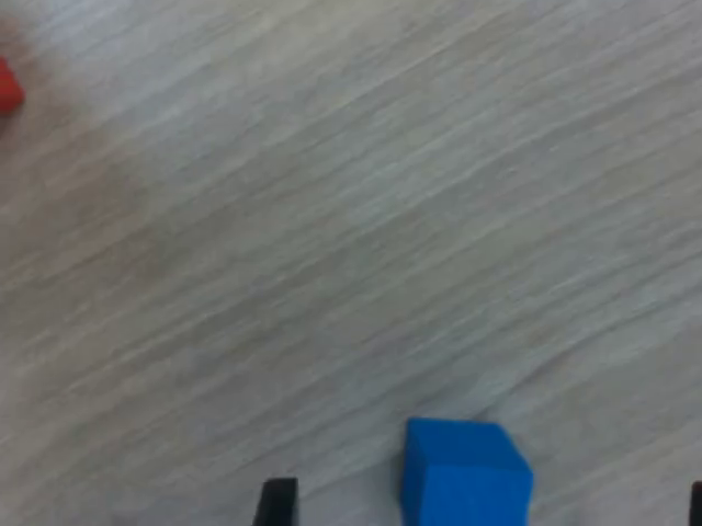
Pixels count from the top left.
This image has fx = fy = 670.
- Find the distance between the spot at pixel (438, 89) and the camera. Give it in inches. Digits only.
= 6.4
- Say the depth of the spot at pixel (148, 311). Give it in inches. Digits only.
= 6.6
- So is the spot at pixel (380, 436) further from the camera than 15 inches, would you say? Yes or no?
= No.
- Need depth of the spot at pixel (555, 333) from the camera. Give it in inches. Digits only.
= 6.9
- Tell me the distance from the camera to the spot at pixel (211, 411). Give it in inches. Digits only.
= 6.8
- how far is it the spot at pixel (555, 333) to the spot at pixel (642, 331)
Give it in inches. Digits only.
= 0.9
- Would you say the spot at pixel (584, 158) sits under 2.8 inches away from the camera? Yes or no?
= No.
